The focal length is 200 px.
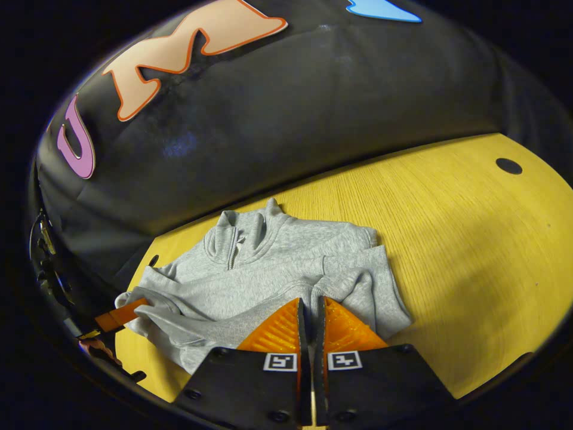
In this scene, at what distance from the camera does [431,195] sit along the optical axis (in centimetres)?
19.1

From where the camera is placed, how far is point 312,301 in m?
0.13

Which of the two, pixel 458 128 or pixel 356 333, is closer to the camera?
pixel 356 333

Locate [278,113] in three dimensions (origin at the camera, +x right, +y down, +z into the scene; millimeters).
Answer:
(-18, -184, 269)

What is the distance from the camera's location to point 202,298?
0.23 metres

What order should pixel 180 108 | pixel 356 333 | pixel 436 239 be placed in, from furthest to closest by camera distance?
pixel 180 108, pixel 436 239, pixel 356 333

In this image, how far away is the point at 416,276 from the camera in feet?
0.47

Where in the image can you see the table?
(466, 239)

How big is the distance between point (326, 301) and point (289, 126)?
284mm

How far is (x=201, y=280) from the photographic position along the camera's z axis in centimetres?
25.5

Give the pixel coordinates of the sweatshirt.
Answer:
(281, 257)

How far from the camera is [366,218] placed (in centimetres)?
22.9

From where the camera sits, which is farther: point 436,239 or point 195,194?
point 195,194

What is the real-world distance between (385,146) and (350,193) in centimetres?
12.3

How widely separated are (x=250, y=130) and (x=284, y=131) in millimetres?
59

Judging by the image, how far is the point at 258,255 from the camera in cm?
24.3

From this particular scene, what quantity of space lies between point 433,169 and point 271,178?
28.3 cm

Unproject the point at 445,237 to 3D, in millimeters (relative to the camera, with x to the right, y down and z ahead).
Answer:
(167, 27, 150)

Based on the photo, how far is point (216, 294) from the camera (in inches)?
8.81
